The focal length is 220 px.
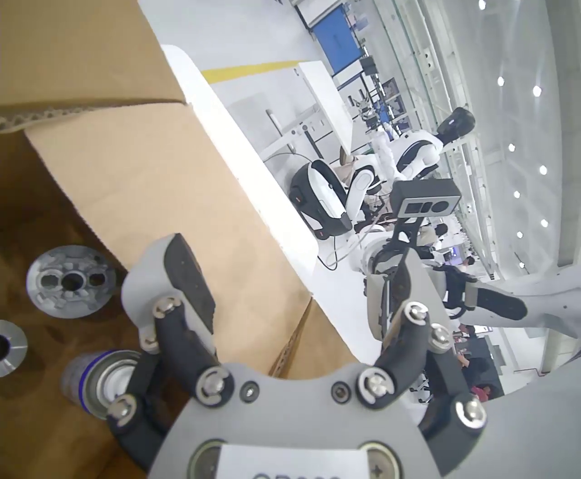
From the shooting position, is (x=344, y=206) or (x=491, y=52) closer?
(x=344, y=206)

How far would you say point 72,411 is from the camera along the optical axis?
167mm

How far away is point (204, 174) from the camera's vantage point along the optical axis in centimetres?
17.1

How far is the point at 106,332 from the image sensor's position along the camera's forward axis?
0.205 m

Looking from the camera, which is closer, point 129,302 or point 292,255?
point 129,302

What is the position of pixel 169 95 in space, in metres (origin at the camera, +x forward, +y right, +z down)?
(0.159, -0.097, -0.110)

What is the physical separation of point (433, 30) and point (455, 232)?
4877mm

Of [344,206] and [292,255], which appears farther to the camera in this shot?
[344,206]

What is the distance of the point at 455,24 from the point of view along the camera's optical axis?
4501mm

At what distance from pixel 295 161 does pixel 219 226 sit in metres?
2.258

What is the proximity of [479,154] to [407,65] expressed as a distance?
9.295 ft

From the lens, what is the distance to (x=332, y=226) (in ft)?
6.479

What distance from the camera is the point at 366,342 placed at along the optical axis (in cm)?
248.2

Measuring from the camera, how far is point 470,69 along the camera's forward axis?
4792 millimetres

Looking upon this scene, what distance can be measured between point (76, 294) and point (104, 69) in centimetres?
16.1

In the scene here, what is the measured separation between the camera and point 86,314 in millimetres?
160

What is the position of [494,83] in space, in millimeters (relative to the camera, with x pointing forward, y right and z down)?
(4549, 4630, -3651)

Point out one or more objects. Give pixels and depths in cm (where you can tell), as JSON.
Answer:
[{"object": "smaller silver metal disc", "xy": [9, 346]}, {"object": "ribbed grey metal spool", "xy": [70, 281], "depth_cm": 16.0}, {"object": "blue band", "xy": [102, 385]}]
